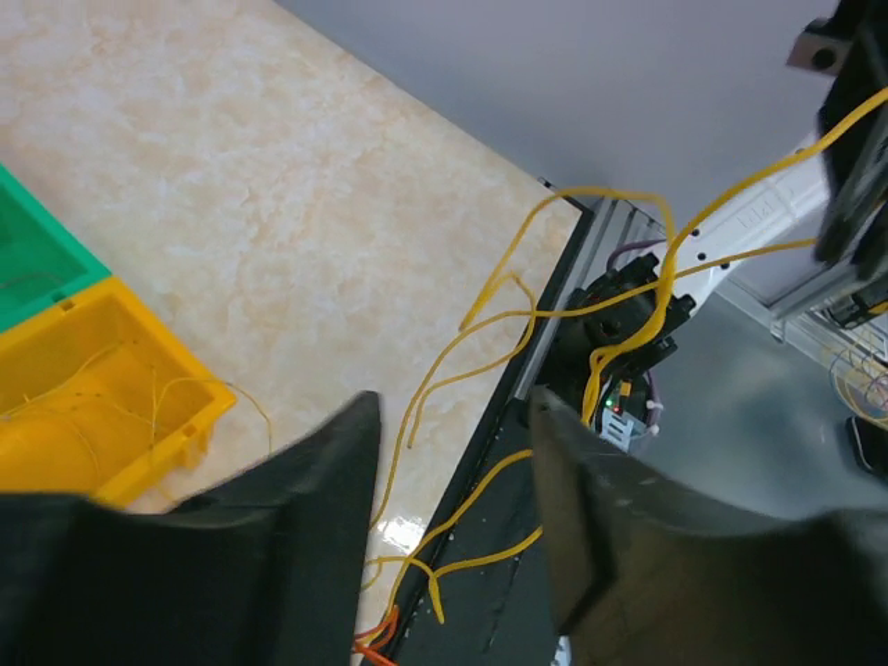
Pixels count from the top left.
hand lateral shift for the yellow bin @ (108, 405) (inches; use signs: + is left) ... 9.8
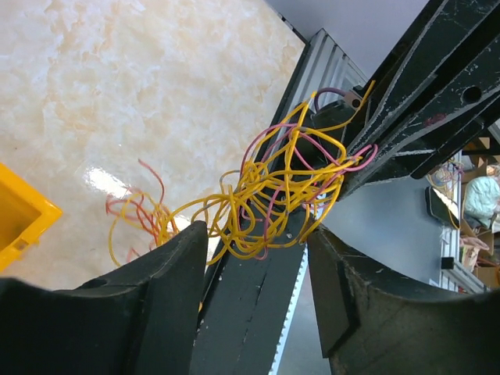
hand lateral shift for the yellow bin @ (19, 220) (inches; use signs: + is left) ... 8.3
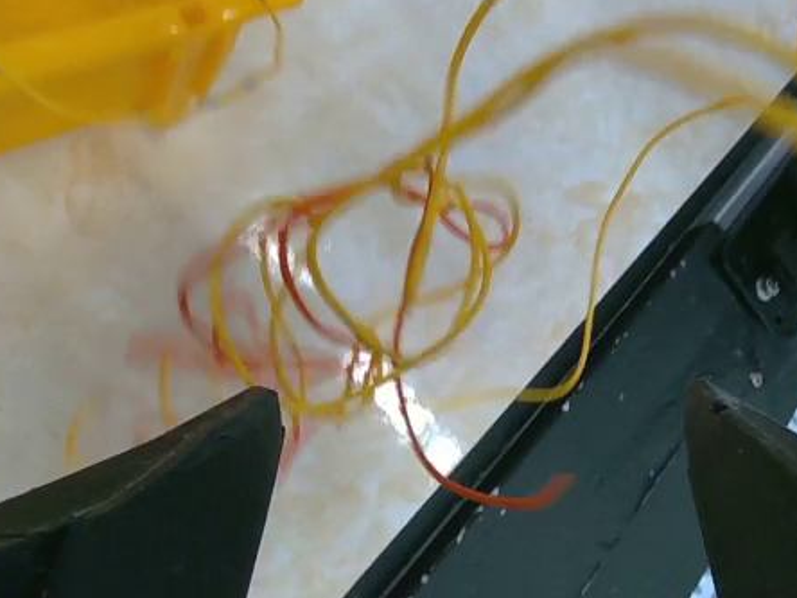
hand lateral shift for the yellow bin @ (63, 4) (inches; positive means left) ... 5.7
